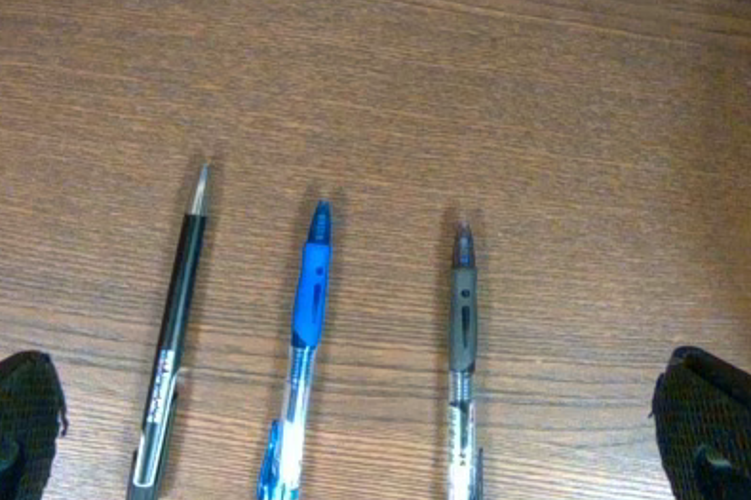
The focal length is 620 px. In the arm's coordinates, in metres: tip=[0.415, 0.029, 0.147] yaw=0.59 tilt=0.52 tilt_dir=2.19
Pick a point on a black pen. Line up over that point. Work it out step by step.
Black pen: at (162, 394)
Where the gripper would land: (372, 270)
Offset right in the picture ≈ -0.081 m
Offset up in the picture ≈ -0.049 m
Picture right, in the arm's axes = (cos(yaw), sin(yaw)) = (cos(0.59), sin(0.59)) = (0.831, 0.556)
Picture up, in the arm's axes = (-sin(yaw), cos(yaw)) = (-0.556, 0.831)
Move = offset right * picture right + offset up * picture up = -0.081 * (0.831, 0.556) + (-0.049) * (-0.556, 0.831) = (-0.040, -0.086) m
New position = tip + move = (0.415, 0.029) + (-0.040, -0.086) = (0.375, -0.057) m
Length of the move = sqrt((-0.040)^2 + (-0.086)^2) = 0.095 m
Lined up before the move (within 0.02 m)? 0.095 >= 0.02, so no
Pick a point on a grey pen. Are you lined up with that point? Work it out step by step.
Grey pen: at (462, 449)
Where the gripper would land: (372, 270)
Offset right in the picture ≈ 0.037 m
Offset up in the picture ≈ -0.071 m
Picture right, in the arm's axes = (cos(yaw), sin(yaw)) = (cos(0.59), sin(0.59)) = (0.831, 0.556)
Picture up, in the arm's axes = (-sin(yaw), cos(yaw)) = (-0.556, 0.831)
Move = offset right * picture right + offset up * picture up = 0.037 * (0.831, 0.556) + (-0.071) * (-0.556, 0.831) = (0.070, -0.038) m
New position = tip + move = (0.415, 0.029) + (0.070, -0.038) = (0.485, -0.009) m
Length of the move = sqrt(0.070^2 + (-0.038)^2) = 0.080 m
Lined up (within 0.02 m)? 0.080 >= 0.02, so no
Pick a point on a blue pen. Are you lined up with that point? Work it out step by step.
Blue pen: at (284, 447)
Where the gripper would land: (372, 270)
Offset right in the picture ≈ -0.034 m
Offset up in the picture ≈ -0.070 m
Picture right, in the arm's axes = (cos(yaw), sin(yaw)) = (cos(0.59), sin(0.59)) = (0.831, 0.556)
Picture up, in the arm's axes = (-sin(yaw), cos(yaw)) = (-0.556, 0.831)
Move = offset right * picture right + offset up * picture up = -0.034 * (0.831, 0.556) + (-0.070) * (-0.556, 0.831) = (0.011, -0.077) m
New position = tip + move = (0.415, 0.029) + (0.011, -0.077) = (0.426, -0.048) m
Length of the move = sqrt(0.011^2 + (-0.077)^2) = 0.078 m
Lined up (within 0.02 m)? 0.078 >= 0.02, so no
